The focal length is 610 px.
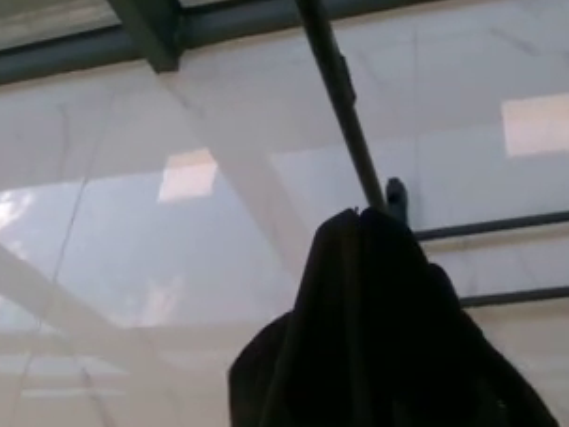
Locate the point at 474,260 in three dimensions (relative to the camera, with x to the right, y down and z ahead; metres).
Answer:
(0.348, 0.089, 1.117)

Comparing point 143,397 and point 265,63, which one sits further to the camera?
point 265,63

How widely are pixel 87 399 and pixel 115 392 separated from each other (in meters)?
0.062

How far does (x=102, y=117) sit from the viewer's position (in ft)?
5.344

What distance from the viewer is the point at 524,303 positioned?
41.28 inches

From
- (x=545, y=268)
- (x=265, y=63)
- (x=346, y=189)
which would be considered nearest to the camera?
(x=545, y=268)

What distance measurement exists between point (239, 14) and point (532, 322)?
1.071 m

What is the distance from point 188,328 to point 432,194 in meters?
0.550

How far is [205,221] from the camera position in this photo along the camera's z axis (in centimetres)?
133.6

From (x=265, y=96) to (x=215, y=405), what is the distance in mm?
745

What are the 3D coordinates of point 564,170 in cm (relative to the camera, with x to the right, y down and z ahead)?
(53.3, -8.1, 115.9)

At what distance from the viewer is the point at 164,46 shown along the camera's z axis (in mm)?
1579

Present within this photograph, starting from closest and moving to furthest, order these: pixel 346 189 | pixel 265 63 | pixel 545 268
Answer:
1. pixel 545 268
2. pixel 346 189
3. pixel 265 63

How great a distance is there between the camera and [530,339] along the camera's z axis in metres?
1.014

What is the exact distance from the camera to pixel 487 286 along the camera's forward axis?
3.545 feet

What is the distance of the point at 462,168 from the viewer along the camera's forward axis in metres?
1.230

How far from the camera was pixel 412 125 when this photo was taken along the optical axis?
4.360ft

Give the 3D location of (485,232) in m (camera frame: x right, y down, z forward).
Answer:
(0.374, 0.037, 1.136)

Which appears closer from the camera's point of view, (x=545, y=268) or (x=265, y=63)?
(x=545, y=268)

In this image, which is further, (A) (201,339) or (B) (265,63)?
(B) (265,63)

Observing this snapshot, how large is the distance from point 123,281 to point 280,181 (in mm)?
397

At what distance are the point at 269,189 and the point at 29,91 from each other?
0.882 meters

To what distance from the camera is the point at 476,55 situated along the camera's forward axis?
4.540 ft
